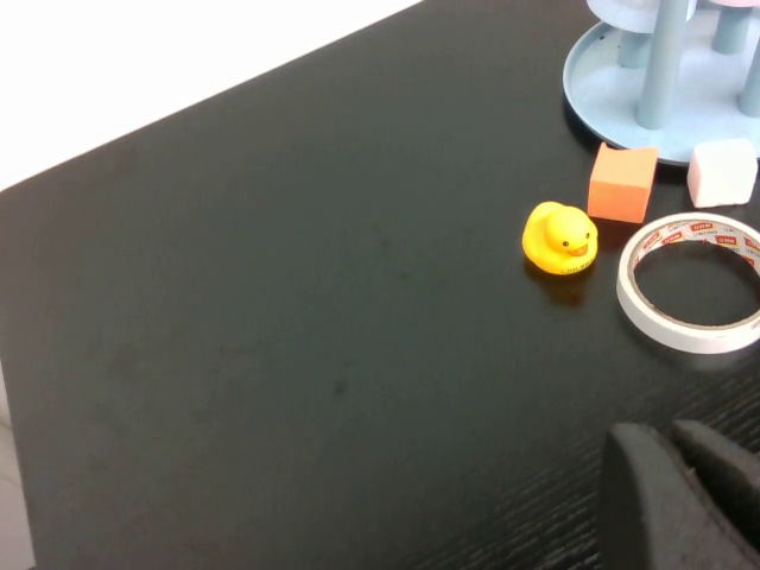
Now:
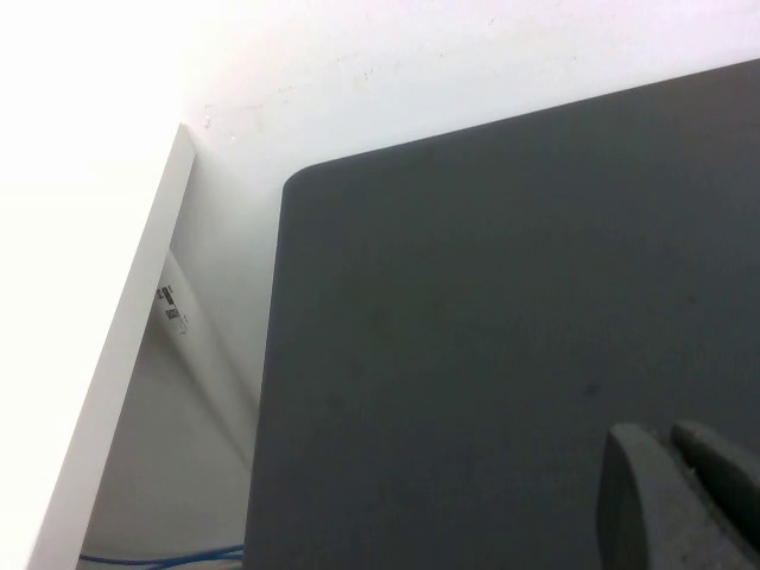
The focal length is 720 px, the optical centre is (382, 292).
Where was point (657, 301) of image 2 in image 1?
[379, 282]
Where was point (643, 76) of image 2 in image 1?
[325, 31]
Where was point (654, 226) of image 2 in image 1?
[364, 202]
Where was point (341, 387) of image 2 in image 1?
[103, 447]
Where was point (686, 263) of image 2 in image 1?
[397, 237]
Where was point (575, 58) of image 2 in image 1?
[256, 25]
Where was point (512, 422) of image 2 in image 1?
[277, 439]
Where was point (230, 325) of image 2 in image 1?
out of view
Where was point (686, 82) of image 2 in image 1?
[367, 31]
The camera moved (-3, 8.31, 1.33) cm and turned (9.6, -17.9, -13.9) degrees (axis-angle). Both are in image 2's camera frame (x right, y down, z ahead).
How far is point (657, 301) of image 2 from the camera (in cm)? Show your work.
Match in image 1: (379, 282)
Lens distortion: small
With the camera's turn undone = (379, 282) rotated by (-9.6, 17.9, 13.9) degrees = (598, 434)
Parallax in y = 434 - 301 = 133 px
Pixels from centre = 434 - 292 = 142 px
Depth = (focal length * move down - pixels from centre * move ahead) / parallax = (720 * 8.31 - 142 * 1.33) / 133 = (5983.2 - 188.86) / 133 = 5794.34 / 133 = 43.6 cm
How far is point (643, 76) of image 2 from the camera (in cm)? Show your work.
Match in image 1: (325, 31)
Lens distortion: small
With the camera's turn undone = (325, 31) rotated by (-9.6, 17.9, 13.9) degrees = (599, 175)
Parallax in y = 175 - 76 = 99 px
Pixels from centre = 175 - 292 = -117 px
Depth = (focal length * move down - pixels from centre * move ahead) / parallax = (720 * 8.31 - (-117) * 1.33) / 99 = (5983.2 - (-155.61)) / 99 = 6138.81 / 99 = 62.0 cm
